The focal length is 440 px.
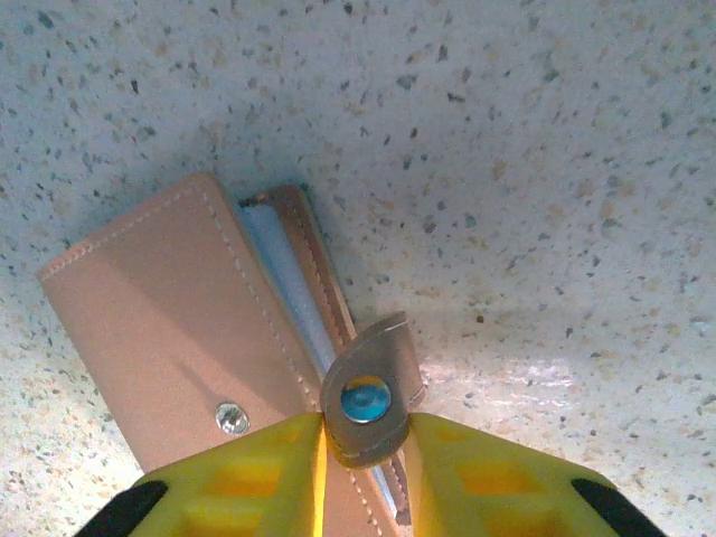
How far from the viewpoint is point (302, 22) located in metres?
0.103

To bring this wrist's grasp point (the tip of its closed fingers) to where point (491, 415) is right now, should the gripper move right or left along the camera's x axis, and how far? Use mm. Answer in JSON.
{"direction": "right", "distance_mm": 35}

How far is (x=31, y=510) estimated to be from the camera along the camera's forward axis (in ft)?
0.540

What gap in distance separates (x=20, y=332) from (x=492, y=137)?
0.158 m

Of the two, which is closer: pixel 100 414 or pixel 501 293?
pixel 501 293

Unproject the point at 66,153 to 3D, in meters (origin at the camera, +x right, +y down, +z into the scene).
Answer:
(-0.084, -0.034, 0.124)

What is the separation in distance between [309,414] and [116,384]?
0.059 metres

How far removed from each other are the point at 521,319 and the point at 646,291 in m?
0.029

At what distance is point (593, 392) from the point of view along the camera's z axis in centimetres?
11.2

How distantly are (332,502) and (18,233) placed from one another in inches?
4.86

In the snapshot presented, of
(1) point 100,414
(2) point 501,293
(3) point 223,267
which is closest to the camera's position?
(3) point 223,267

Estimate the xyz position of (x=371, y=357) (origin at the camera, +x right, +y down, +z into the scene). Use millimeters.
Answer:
(3, 18, 91)

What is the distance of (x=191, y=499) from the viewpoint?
0.194ft

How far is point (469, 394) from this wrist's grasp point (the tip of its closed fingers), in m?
0.039

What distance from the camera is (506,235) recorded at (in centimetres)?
10.7

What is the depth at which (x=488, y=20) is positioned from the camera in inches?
3.77

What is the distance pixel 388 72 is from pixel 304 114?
23 mm

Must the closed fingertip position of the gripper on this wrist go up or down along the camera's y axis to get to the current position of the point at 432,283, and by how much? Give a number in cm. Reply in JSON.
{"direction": "up", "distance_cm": 3.2}

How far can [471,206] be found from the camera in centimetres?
10.6

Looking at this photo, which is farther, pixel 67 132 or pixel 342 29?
pixel 67 132

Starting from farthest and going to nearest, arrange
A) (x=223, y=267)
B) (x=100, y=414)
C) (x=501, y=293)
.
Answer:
(x=100, y=414)
(x=501, y=293)
(x=223, y=267)

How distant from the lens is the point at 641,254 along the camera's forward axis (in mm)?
102

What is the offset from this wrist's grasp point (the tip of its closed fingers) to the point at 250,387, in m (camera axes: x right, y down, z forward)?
(-0.025, -0.009, 0.003)

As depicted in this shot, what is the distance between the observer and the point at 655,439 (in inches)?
4.42

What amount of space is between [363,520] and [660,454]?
7.9 cm

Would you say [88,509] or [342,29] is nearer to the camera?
[342,29]

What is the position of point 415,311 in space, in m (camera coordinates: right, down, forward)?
(0.015, 0.010, 0.116)
